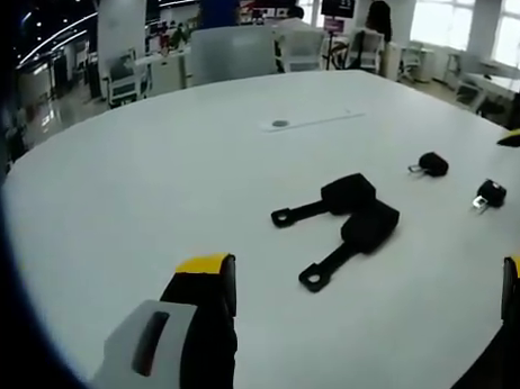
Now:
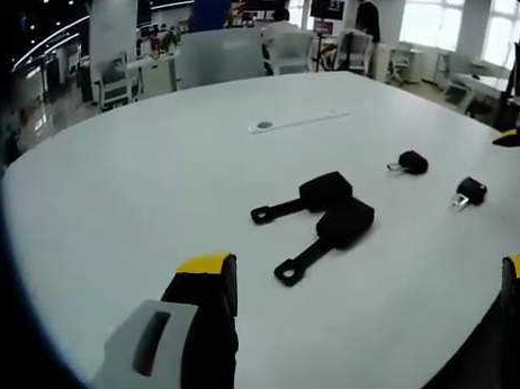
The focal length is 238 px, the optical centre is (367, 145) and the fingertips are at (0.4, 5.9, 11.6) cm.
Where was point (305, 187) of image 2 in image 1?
[327, 188]
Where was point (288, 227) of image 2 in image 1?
[311, 230]
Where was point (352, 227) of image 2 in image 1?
[377, 230]
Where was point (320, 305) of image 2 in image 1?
[346, 310]
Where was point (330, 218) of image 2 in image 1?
[355, 221]
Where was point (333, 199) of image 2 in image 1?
[357, 202]
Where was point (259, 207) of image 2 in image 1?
[279, 209]
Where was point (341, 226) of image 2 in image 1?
[366, 230]
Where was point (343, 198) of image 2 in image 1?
[368, 201]
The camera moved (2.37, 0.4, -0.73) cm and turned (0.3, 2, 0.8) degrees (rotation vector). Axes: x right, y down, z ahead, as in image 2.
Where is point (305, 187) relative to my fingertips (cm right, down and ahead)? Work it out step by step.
Match in image 1: (327, 188)
Lens distortion: too large to triangulate
Estimated depth ~ 34.7 cm
Right of the camera ~ -9.3 cm
Down from the camera ~ 6.3 cm
From the fingertips = (right, down, depth) - fingertips = (-9.3, 6.3, 34.7) - (0.4, 5.9, 11.6) = (-9.7, 0.4, 23.1) cm
Between the fingers? no
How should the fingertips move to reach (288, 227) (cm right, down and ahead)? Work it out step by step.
Match in image 1: (311, 230)
Lens distortion: too large to triangulate
Estimated depth ~ 29.9 cm
Right of the camera ~ -10.7 cm
Down from the camera ~ 11.3 cm
From the fingertips = (right, down, depth) - fingertips = (-10.7, 11.3, 29.9) - (0.4, 5.9, 11.6) = (-11.1, 5.4, 18.3) cm
Between the fingers? no
